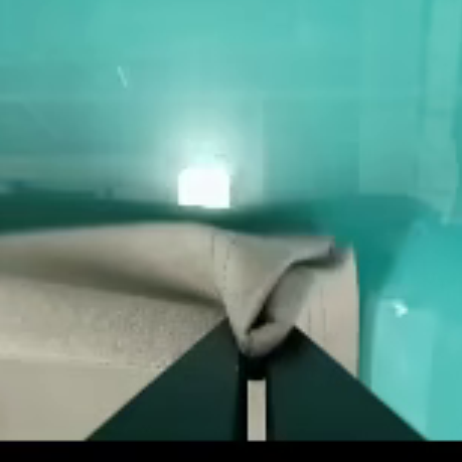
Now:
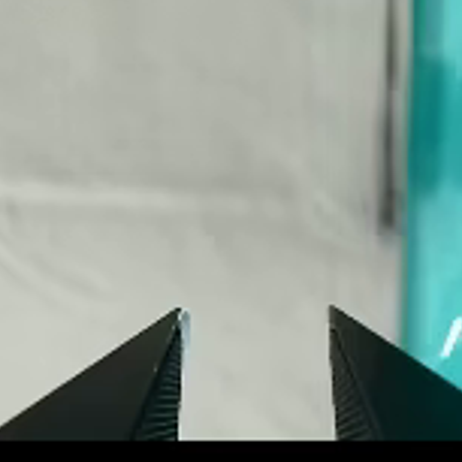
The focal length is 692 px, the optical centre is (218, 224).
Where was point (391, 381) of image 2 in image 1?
on the gripper
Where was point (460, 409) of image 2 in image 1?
on the gripper
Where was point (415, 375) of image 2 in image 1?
on the gripper
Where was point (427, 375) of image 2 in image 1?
on the gripper
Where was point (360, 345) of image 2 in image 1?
on the gripper
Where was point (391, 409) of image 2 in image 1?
on the gripper
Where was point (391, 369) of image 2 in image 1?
on the gripper
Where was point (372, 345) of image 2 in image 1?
on the gripper
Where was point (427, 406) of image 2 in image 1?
on the gripper
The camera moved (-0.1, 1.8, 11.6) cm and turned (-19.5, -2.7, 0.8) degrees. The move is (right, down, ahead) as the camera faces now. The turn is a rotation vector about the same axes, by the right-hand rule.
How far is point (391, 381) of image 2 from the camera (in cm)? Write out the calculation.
Match in image 1: it moves with the camera, so can't triangulate
Depth by eye: about 12.8 cm
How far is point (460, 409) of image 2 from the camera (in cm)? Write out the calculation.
Match in image 1: it moves with the camera, so can't triangulate
Depth by eye: about 11.6 cm
